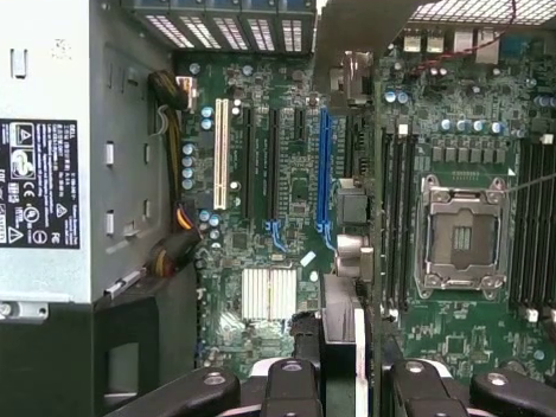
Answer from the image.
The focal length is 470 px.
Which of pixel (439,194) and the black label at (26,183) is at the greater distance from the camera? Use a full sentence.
In this photo, of pixel (439,194) and the black label at (26,183), the more distant one is pixel (439,194).
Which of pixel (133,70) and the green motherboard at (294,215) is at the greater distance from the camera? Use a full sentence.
In this photo, of pixel (133,70) and the green motherboard at (294,215), the more distant one is the green motherboard at (294,215).
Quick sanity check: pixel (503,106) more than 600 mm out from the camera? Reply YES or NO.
NO
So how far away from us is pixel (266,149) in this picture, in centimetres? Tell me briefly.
The camera sees pixel (266,149) at a depth of 37.5 cm.
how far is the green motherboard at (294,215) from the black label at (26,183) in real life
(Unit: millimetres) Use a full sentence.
The black label at (26,183) and the green motherboard at (294,215) are 197 mm apart.
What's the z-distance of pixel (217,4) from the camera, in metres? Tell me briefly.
The range from the camera to pixel (217,4) is 0.261 m.
